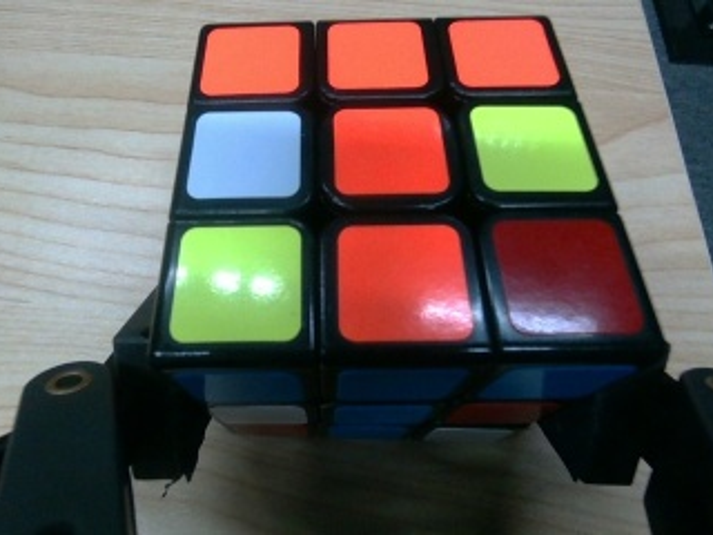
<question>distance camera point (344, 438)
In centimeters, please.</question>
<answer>10.0</answer>
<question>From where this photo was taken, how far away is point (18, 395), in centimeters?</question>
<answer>10.1</answer>
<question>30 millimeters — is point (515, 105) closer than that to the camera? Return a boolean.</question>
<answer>False</answer>
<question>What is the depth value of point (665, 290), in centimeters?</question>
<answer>12.2</answer>
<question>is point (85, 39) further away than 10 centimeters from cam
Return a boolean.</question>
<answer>True</answer>
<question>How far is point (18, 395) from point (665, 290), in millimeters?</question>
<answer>152</answer>
